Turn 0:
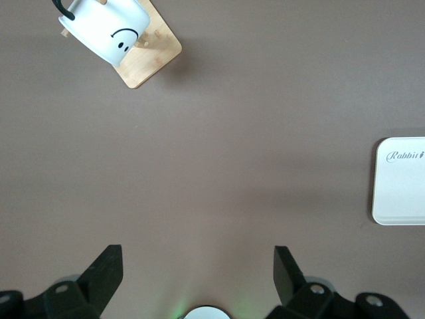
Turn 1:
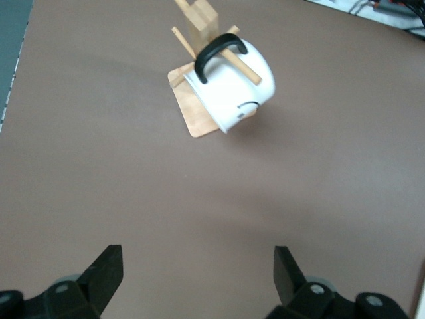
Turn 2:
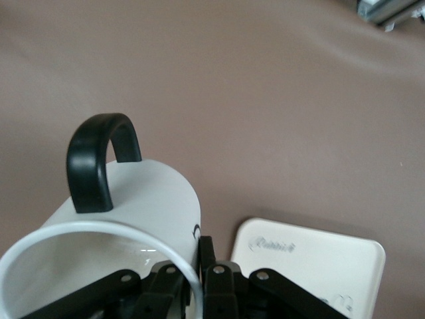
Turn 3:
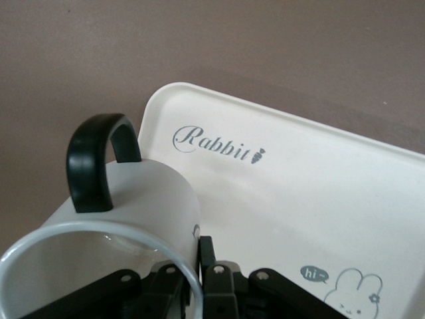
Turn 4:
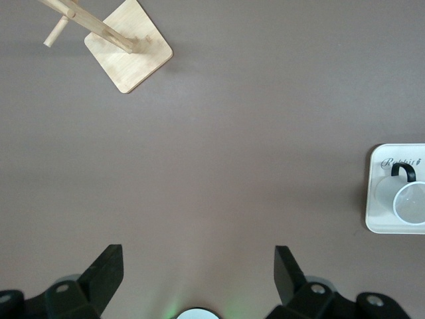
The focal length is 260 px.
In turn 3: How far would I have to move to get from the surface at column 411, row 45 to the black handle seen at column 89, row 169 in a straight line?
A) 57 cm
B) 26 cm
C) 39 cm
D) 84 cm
B
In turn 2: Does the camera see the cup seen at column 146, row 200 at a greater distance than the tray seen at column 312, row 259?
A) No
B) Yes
A
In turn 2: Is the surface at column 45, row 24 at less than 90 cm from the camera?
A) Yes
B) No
A
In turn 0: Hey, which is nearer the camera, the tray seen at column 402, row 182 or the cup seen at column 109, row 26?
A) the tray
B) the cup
B
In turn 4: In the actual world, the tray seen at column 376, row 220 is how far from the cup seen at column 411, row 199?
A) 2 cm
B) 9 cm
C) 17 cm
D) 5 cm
B
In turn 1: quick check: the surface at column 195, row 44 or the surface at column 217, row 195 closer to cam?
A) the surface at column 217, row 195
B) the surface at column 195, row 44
B
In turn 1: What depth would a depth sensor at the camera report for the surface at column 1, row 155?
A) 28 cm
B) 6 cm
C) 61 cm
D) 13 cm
C
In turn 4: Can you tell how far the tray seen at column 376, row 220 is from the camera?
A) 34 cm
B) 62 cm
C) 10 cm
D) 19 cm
B
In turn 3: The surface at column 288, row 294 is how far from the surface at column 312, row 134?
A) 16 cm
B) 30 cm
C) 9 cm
A
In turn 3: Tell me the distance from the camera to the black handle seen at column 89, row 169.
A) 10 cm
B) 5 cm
A
